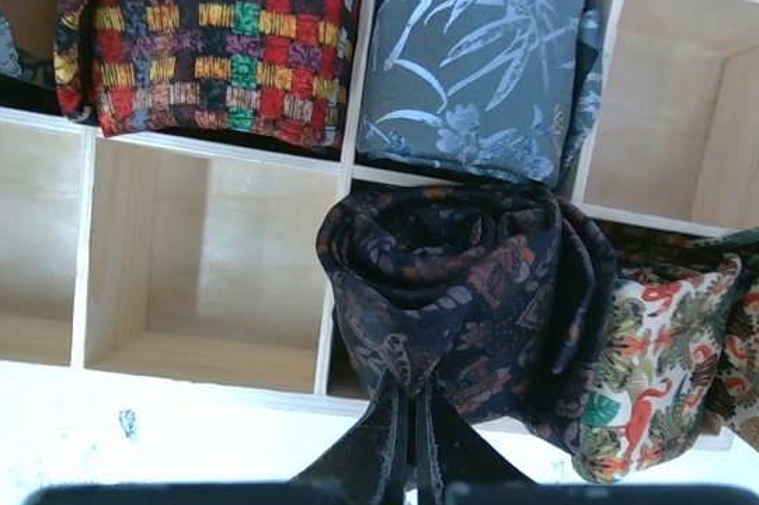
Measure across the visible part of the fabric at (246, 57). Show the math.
True size ≈ 7.4 cm
Edges: (56, 57), (351, 57)
Apparent size = 351 − 56 = 295 px
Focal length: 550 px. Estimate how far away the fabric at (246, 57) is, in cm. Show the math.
Depth = focal length × true size / apparent size = 550 × 7.4 / 295 = 13.8 cm
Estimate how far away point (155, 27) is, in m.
0.14
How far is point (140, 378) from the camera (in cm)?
17.7
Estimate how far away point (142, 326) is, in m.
0.22
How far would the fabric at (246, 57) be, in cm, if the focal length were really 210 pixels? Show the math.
Depth = focal length × true size / apparent size = 210 × 7.4 / 295 = 5.3 cm
